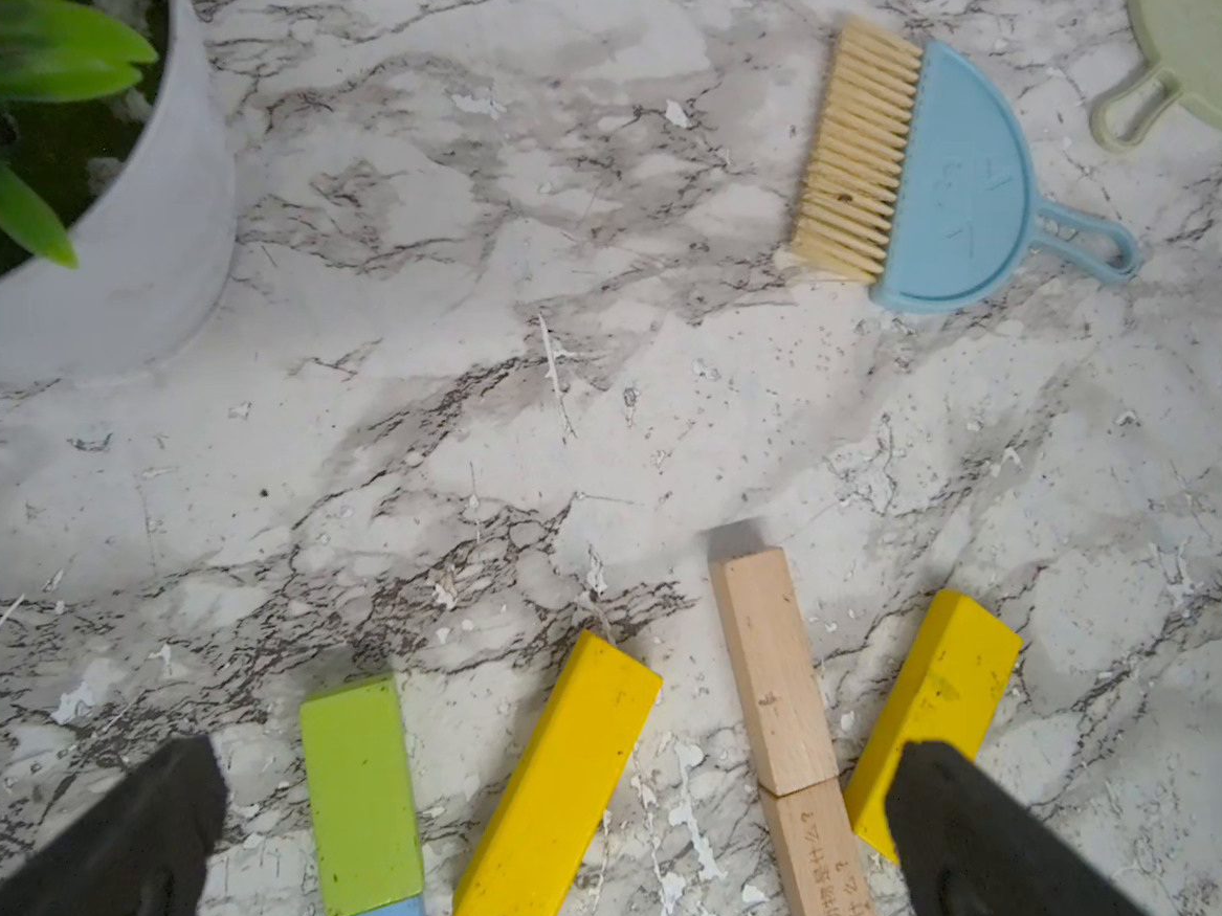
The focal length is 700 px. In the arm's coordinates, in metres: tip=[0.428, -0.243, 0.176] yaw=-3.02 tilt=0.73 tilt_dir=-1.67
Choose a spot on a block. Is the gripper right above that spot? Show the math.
Block: at (515, 884)
Going straight down, the gripper lands at: (465, 637)
Error right in the picture ≈ 0.016 m
Error up in the picture ≈ -0.068 m
Picture right, in the arm's axes = (cos(yaw), sin(yaw)) = (cos(-3.02), sin(-3.02)) = (-0.993, -0.121)
Picture up, in the arm's axes = (-sin(yaw), cos(yaw)) = (0.121, -0.993)
Move = error right × picture right + error up × picture up = 0.016 × (-0.993, -0.121) + (-0.068) × (0.121, -0.993) = (-0.024, 0.066) m
Goal = tip + move = (0.428, -0.243) + (-0.024, 0.066) = (0.404, -0.177) m
Length of the move = √((-0.024)² + 0.066²) = 0.070 m
Lined up (within 0.02 m)? 0.070 ≥ 0.02, so no
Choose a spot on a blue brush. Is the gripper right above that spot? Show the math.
Blue brush: at (920, 203)
Going straight down, the gripper lands at: (465, 637)
Error right in the picture ≈ 0.192 m
Error up in the picture ≈ 0.164 m
Picture right, in the arm's axes = (cos(yaw), sin(yaw)) = (cos(-3.02), sin(-3.02)) = (-0.993, -0.121)
Picture up, in the arm's axes = (-sin(yaw), cos(yaw)) = (0.121, -0.993)
Move = error right × picture right + error up × picture up = 0.192 × (-0.993, -0.121) + 0.164 × (0.121, -0.993) = (-0.171, -0.186) m
Goal = tip + move = (0.428, -0.243) + (-0.171, -0.186) = (0.257, -0.429) m
Length of the move = √((-0.171)² + (-0.186)²) = 0.253 m
Lined up (within 0.02 m)? 0.253 ≥ 0.02, so no
